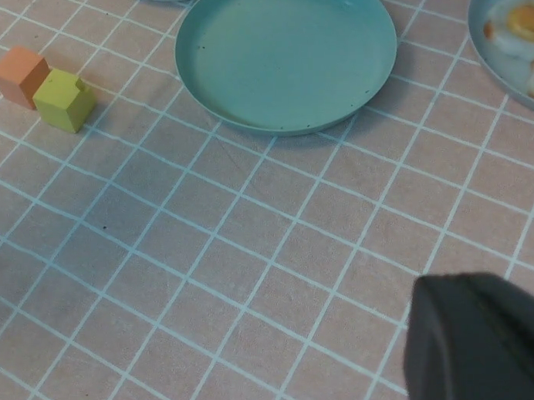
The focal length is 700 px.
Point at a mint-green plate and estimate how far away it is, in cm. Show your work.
Position in the image: (285, 44)
Edge pixels: (180, 78), (394, 31)
Size in pixels = sqrt((394 - 180)**2 + (78 - 31)**2) = 219 px
True size ~ 18.9 cm
Distance from the camera = focal length * true size / size in pixels = 700 * 18.9 / 219 = 60.4 cm
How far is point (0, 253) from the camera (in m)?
0.549
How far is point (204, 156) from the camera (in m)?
0.577
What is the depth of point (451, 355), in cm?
8.1
